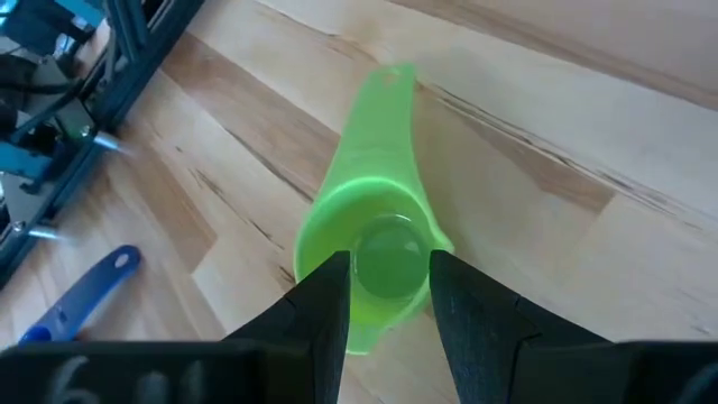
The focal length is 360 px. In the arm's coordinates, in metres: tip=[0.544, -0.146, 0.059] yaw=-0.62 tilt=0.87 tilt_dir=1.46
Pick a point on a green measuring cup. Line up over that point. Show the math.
Green measuring cup: pixel (370, 219)
Where the gripper would land: (456, 294)
Offset right in the image ≈ -0.025 m
Offset up in the image ≈ 0.030 m
Image right, in the arm's axes = (cos(yaw), sin(yaw)) = (cos(-0.62), sin(-0.62)) = (0.814, -0.581)
Image up, in the arm's axes = (-sin(yaw), cos(yaw)) = (0.581, 0.814)
Move = offset right * image right + offset up * image up = -0.025 * (0.814, -0.581) + 0.030 * (0.581, 0.814) = (-0.003, 0.039) m
Target = tip + move = (0.544, -0.146) + (-0.003, 0.039) = (0.541, -0.107) m
Distance to move = sqrt((-0.003)^2 + 0.039^2) = 0.039 m
Lined up before the move (within 0.02 m)? 0.039 >= 0.02, so no
